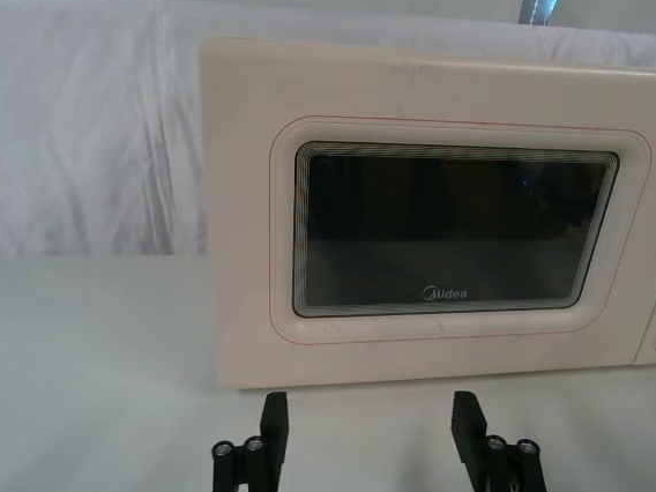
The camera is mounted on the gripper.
Query: Tell me how far into the scene the spot at pixel (610, 334) sits, measured from the camera. Measure in centimeters. Use a full sentence.
Result: Relative to the camera, the spot at pixel (610, 334) sits at a depth of 37.2 cm.
Query: I'd like to know the distance between the spot at pixel (278, 87) and the spot at pixel (624, 364). Measure in centimeters. Use a full sentence.
Result: The distance of the spot at pixel (278, 87) from the spot at pixel (624, 364) is about 37.2 cm.
Query: Nearer to camera: the spot at pixel (624, 364), or the spot at pixel (147, 128)? Use a full sentence.
Result: Between the spot at pixel (624, 364) and the spot at pixel (147, 128), the lens is nearest to the spot at pixel (624, 364).
Query: Depth to the spot at pixel (626, 110), please. Measure in centimeters. Use a full sentence.
Result: From where the picture was taken, the spot at pixel (626, 110) is about 29.4 cm away.
Query: how far away is the spot at pixel (207, 425) from the camera in this shot
Measure in centimeters. Use a full sentence.
Result: Relative to the camera, the spot at pixel (207, 425) sits at a depth of 33.2 cm.
Query: Please report the distance between the lens and the spot at pixel (96, 470). Measure in centimeters. Use a full sentence.
Result: The z-distance from the camera to the spot at pixel (96, 470) is 29.5 cm.
Query: How far apart, point to point, are the spot at pixel (147, 128) and the spot at pixel (96, 470)? Measure in centimeters. Use a full sentence.
Result: Going straight from the spot at pixel (147, 128) to the spot at pixel (96, 470) covers 43.6 cm.
Query: What's the camera's distance to the spot at pixel (278, 87)? Measure in centimeters. Use a full sentence.
Result: The spot at pixel (278, 87) is at a depth of 25.7 cm.
